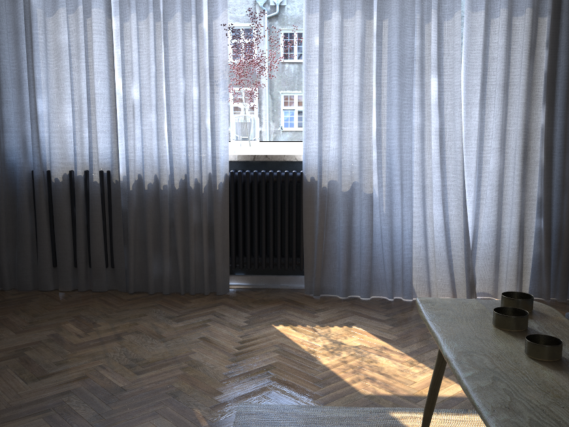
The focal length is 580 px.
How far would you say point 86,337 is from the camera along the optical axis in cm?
275

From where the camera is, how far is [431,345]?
2.64 m

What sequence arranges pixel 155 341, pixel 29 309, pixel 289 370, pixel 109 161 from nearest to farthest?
pixel 289 370, pixel 155 341, pixel 29 309, pixel 109 161

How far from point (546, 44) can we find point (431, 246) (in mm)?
1269

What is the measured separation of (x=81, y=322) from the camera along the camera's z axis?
296cm

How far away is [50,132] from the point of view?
3.42 metres

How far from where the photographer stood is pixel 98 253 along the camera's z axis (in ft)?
11.4

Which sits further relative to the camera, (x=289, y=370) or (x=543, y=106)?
(x=543, y=106)

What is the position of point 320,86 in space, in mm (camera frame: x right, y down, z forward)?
(201, -710, 3268)

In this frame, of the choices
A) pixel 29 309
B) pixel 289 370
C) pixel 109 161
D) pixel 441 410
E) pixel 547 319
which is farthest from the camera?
pixel 109 161

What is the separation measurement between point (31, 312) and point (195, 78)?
1587mm

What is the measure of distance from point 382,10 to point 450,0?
0.37 metres

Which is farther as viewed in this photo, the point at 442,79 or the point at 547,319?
the point at 442,79

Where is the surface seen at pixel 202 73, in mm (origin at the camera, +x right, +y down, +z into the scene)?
(-461, -788, 3288)

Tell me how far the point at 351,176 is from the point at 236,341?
1.21m

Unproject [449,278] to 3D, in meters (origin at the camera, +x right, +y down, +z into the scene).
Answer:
(0.97, 0.38, 3.38)

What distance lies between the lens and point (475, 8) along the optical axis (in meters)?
3.20

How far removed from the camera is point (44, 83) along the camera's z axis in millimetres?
3426

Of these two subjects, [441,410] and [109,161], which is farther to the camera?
[109,161]

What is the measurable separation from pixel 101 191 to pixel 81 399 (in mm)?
1650

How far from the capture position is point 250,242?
3517 millimetres

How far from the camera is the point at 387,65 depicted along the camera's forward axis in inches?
127

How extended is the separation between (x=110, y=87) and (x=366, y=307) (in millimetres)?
1929
